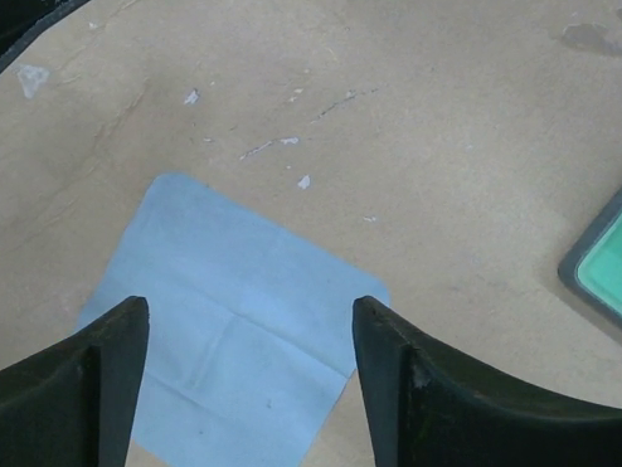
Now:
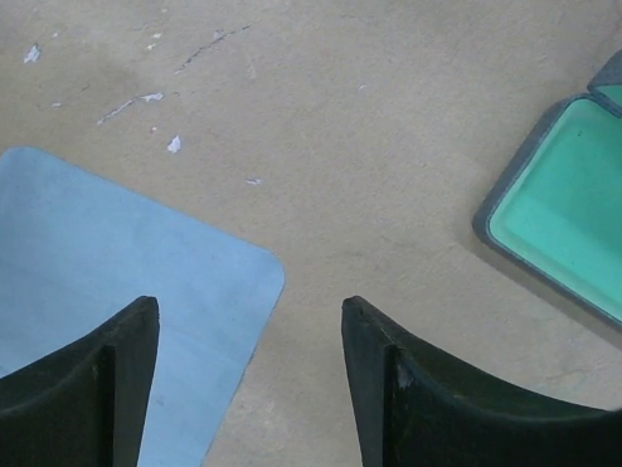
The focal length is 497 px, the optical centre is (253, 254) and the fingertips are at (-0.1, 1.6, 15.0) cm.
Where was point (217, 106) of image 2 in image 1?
[344, 152]
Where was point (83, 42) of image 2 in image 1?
[236, 91]
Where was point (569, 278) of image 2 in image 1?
out of view
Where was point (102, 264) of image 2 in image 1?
[230, 278]
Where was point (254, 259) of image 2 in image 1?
[364, 285]
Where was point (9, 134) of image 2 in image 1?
[164, 161]
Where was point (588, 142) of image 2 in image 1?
out of view
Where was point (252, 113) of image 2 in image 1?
[373, 161]
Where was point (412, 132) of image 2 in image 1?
[509, 188]
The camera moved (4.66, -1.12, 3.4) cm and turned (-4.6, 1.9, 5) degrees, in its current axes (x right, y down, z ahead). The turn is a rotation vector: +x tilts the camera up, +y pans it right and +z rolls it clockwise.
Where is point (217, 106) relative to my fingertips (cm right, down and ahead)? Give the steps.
Same point in image 1: (344, 152)
Lens distortion: small
With the camera's turn undone = (344, 152) rotated by (4.6, -1.9, -5) degrees = (318, 103)
Shift in x = 318 - 217 = 101 px
Pixels from centre = 318 - 253 = 65 px
Depth = (focal length * move right - pixels from centre * move ahead) / shift = (497 * 4.66 - 65 * 3.4) / 101 = (2316.02 - 221) / 101 = 2095.02 / 101 = 20.7 cm
Right of the camera = (x - centre x) * depth / focal length = (217 - 253) * 20.7 / 497 = -1.5 cm
Down from the camera = (y - centre y) * depth / focal length = (106 - 254) * 20.7 / 497 = -6.2 cm
Offset = (right, down, depth) - fingertips = (-1.5, -6.2, 20.7) - (-0.1, 1.6, 15.0) = (-1.4, -7.8, 5.7) cm
Is that point where the fingertips would close? no
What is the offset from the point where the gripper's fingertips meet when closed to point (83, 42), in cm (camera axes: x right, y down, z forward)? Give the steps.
Same point in image 1: (236, 91)
Lens distortion: small
With the camera's turn undone = (236, 91) rotated by (4.6, -1.9, -5) degrees = (202, 48)
Shift in x = 202 - 83 = 119 px
Pixels from centre = 202 - 253 = -51 px
Depth = (focal length * move right - pixels from centre * move ahead) / shift = (497 * 4.66 - (-51) * 3.4) / 119 = (2316.02 - (-173.4)) / 119 = 2489.42 / 119 = 20.9 cm
Right of the camera: about -7.2 cm
Down from the camera: about -9.1 cm
Offset = (right, down, depth) - fingertips = (-7.2, -9.1, 20.9) - (-0.1, 1.6, 15.0) = (-7.1, -10.7, 5.9) cm
Is that point where the fingertips would close? no
